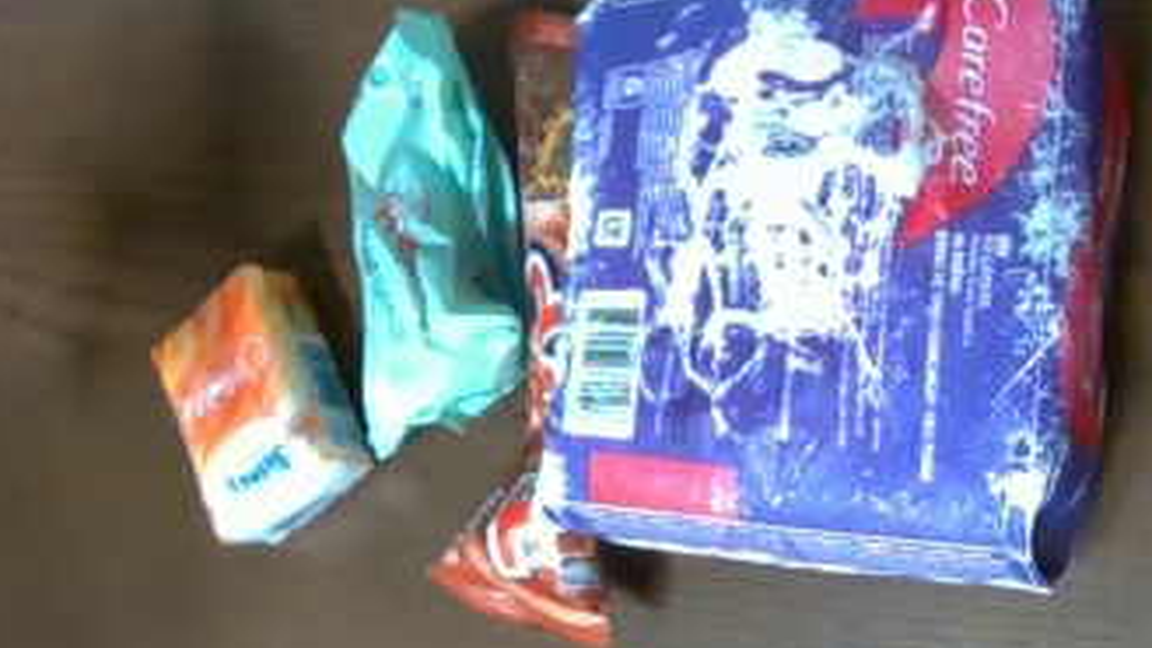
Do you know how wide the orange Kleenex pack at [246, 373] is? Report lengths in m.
Around 0.05 meters across.
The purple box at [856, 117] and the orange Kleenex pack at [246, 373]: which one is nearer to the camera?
The closer one is the purple box.
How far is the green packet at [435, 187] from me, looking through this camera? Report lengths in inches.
About 12 inches.
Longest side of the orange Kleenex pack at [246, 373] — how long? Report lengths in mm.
Estimated 77 millimeters.
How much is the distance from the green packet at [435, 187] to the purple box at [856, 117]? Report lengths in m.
Approximately 0.14 meters.
